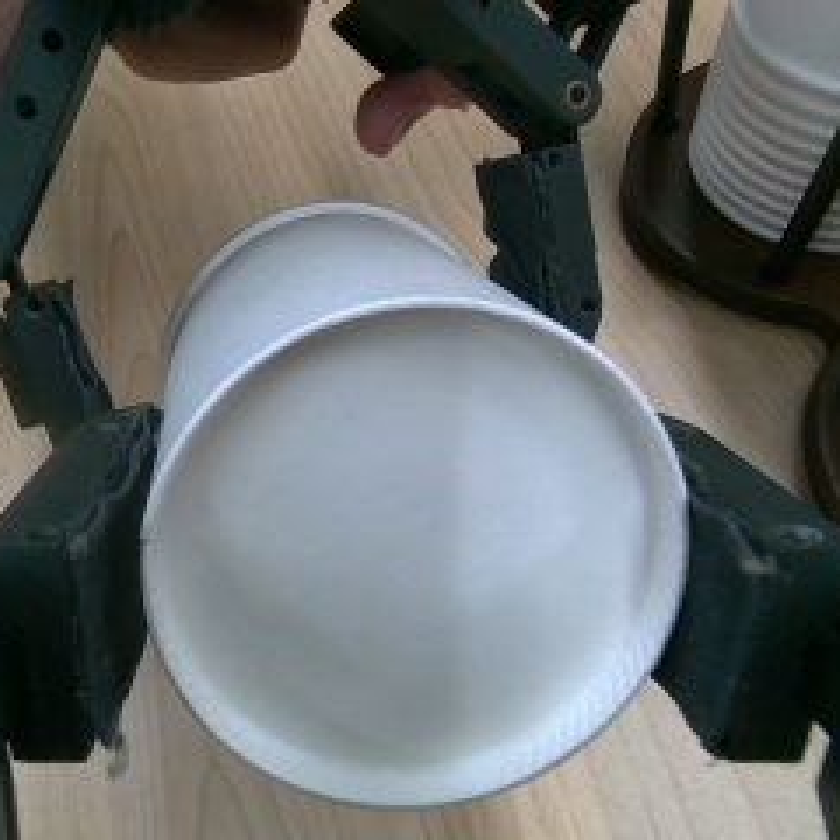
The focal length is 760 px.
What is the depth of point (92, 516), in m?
0.073
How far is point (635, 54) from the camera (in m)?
0.271
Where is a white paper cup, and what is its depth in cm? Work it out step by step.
Pixel: (414, 523)
Endpoints: (231, 744), (535, 316)
Size in the image = √((535 − 231)² + (744 − 316)²) = 525 px
True size ≈ 5.2 cm
Depth = focal length × true size ÷ size in the image = 760 × 5.2 ÷ 525 = 7.5 cm
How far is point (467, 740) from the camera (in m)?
0.081
